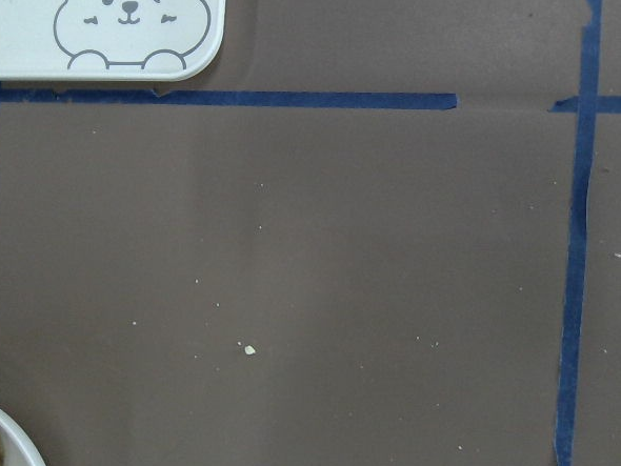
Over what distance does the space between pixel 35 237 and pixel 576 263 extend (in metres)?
0.350

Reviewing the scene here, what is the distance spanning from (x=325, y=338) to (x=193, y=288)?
92mm

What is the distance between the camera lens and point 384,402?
291mm

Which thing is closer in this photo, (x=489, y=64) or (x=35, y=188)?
(x=489, y=64)

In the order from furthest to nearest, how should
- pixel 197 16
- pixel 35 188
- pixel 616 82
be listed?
1. pixel 35 188
2. pixel 197 16
3. pixel 616 82

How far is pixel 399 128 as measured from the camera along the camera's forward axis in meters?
0.295

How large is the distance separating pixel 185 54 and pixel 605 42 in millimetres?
255

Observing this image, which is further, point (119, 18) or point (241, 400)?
point (119, 18)

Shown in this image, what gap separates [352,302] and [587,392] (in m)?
0.141

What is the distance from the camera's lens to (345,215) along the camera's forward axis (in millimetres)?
300

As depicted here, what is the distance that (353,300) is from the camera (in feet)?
0.976

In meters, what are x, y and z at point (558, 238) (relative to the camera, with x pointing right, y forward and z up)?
(0.141, 0.274, -0.003)

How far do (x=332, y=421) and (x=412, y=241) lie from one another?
120 millimetres

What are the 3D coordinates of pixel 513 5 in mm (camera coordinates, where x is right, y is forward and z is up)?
(119, 283, 134)

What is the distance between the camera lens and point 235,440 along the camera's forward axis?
1.015 ft

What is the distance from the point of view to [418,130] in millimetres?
292

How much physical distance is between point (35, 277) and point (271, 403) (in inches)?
7.36

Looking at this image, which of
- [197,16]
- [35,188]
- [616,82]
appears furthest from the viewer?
[35,188]

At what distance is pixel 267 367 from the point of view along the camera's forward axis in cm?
30.7

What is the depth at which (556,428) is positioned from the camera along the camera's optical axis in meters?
0.271

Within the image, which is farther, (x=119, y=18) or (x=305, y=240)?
(x=119, y=18)

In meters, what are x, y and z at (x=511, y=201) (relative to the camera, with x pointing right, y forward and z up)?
(0.117, 0.280, 0.018)

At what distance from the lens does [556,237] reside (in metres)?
0.275
